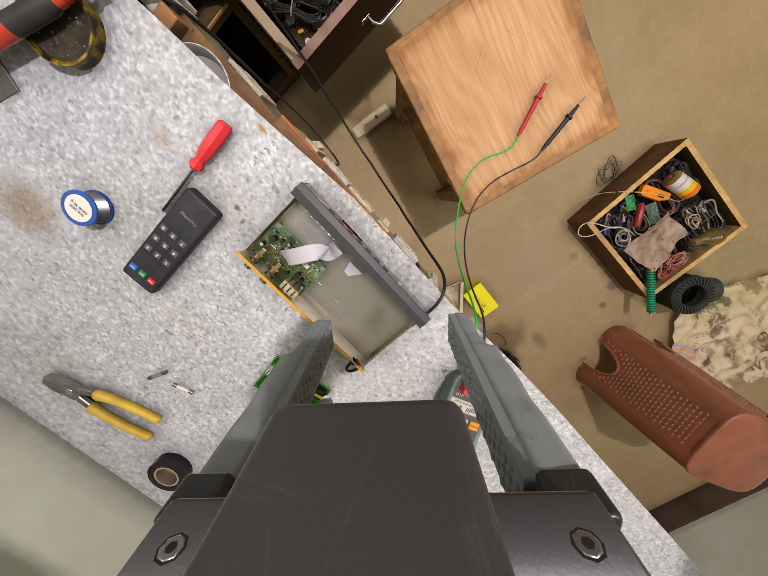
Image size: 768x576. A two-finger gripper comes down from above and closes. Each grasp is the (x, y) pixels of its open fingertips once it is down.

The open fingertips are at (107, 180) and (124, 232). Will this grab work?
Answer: No

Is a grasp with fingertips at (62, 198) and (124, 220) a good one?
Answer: Yes

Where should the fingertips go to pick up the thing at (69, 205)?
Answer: [[85, 181], [101, 232]]

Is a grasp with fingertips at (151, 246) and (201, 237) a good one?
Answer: No

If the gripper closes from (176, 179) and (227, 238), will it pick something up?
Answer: No

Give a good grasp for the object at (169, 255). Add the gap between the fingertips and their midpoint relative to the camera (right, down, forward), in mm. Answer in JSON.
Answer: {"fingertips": [[153, 222], [197, 261]], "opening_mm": 69, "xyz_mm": [-266, -59, 376]}

